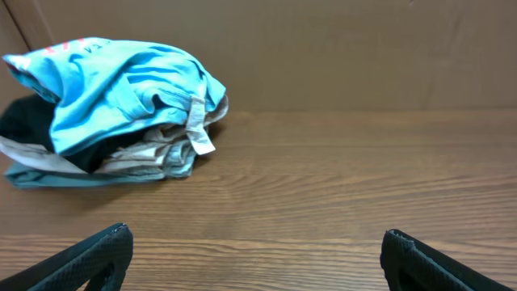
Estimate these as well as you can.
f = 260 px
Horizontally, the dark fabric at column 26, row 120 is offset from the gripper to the left.
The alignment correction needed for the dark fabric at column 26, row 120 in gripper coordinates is 0.30 meters left and 0.04 meters down.
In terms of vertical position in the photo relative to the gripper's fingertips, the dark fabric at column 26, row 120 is further up.
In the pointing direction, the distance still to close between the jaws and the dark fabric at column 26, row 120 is 0.24 meters.
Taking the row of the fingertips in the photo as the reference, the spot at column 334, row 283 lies below it.
